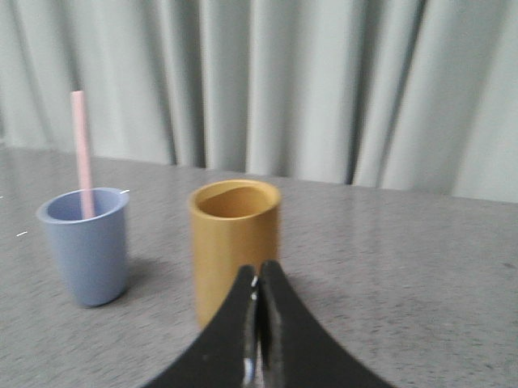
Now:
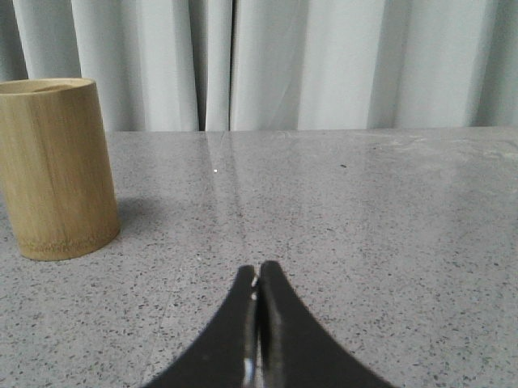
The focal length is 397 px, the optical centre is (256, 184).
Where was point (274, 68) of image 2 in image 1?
[439, 130]
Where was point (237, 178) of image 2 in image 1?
[390, 263]
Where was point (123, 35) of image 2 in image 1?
[289, 88]
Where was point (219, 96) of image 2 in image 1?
[374, 153]
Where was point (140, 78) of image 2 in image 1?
[298, 128]
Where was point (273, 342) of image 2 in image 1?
on the gripper
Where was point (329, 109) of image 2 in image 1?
[498, 177]
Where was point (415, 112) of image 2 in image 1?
out of view
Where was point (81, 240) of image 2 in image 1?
hidden
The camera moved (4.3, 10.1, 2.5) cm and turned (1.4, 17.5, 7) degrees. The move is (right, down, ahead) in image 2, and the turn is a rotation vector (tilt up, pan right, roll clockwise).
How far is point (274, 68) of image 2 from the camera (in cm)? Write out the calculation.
In image 1: (439, 130)
Lens distortion: small
Corrected for the turn = (439, 130) rotated by (-1.4, -17.5, -7) degrees = (300, 131)
Disparity in y = 131 - 68 = 63 px
Pixels from centre = 131 - 184 = -53 px
Depth = (focal length × move down - pixels from centre × move ahead) / disparity = (397 × 10.1 - (-53) × 2.5) / 63 = (4009.7 - (-132.5)) / 63 = 4142.2 / 63 = 65.7 cm
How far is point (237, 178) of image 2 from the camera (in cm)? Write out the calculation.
In image 1: (390, 263)
Lens distortion: small
Corrected for the turn = (390, 263) rotated by (-1.4, -17.5, -7) degrees = (273, 260)
Disparity in y = 260 - 178 = 82 px
Pixels from centre = 260 - 184 = 76 px
Depth = (focal length × move down - pixels from centre × move ahead) / disparity = (397 × 10.1 - 76 × 2.5) / 82 = (4009.7 - 190) / 82 = 3819.7 / 82 = 46.6 cm
